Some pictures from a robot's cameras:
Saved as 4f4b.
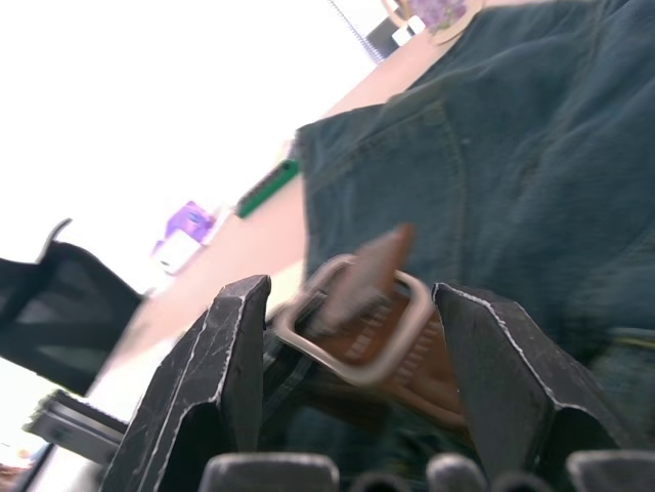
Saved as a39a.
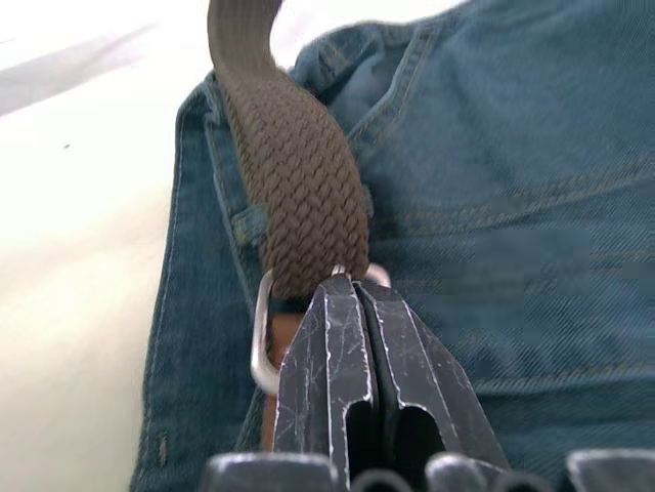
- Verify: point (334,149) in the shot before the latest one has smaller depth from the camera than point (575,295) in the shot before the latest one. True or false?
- false
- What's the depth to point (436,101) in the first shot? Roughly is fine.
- 11 in
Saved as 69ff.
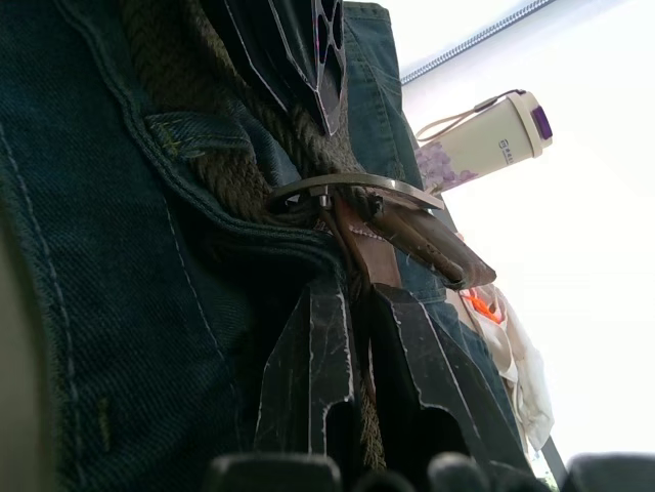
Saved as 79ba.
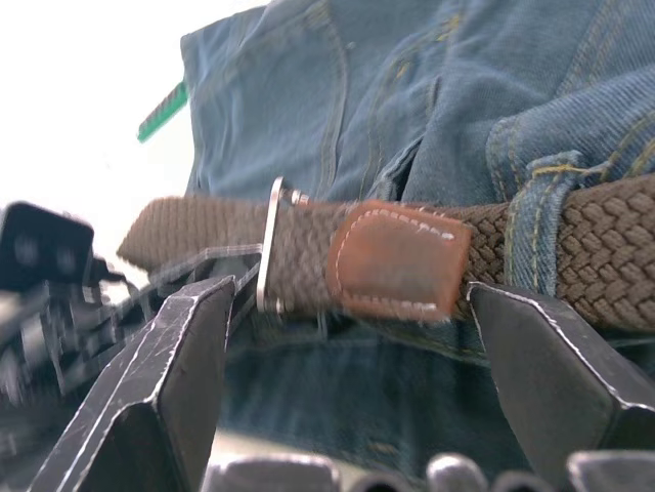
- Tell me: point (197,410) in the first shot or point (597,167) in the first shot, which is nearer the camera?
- point (197,410) in the first shot
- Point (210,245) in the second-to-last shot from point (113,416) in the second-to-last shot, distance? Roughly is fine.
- 2 in
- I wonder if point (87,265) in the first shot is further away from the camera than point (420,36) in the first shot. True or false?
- true
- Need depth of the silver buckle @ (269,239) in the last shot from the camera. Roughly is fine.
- 5 in
